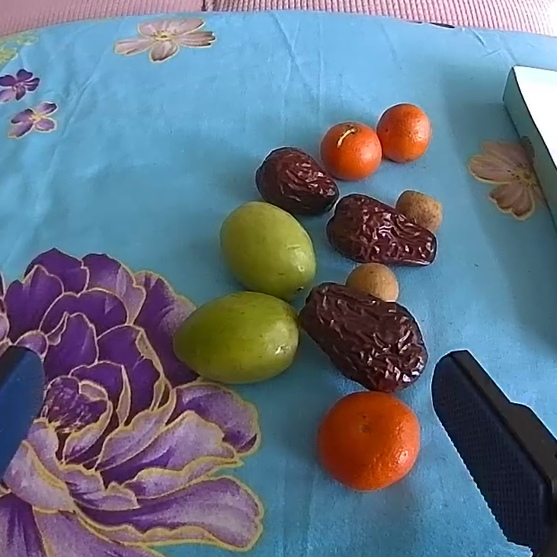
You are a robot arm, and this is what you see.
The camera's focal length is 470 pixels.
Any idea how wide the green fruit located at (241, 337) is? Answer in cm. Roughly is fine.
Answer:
Best guess: 5 cm.
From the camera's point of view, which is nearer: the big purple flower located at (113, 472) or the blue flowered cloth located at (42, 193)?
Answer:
Looks like the big purple flower.
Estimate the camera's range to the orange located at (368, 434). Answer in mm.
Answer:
148 mm, roughly.
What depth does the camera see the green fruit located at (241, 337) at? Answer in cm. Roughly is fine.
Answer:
Roughly 18 cm.
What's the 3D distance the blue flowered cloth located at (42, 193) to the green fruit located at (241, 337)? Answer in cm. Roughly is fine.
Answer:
It comes to 17 cm.
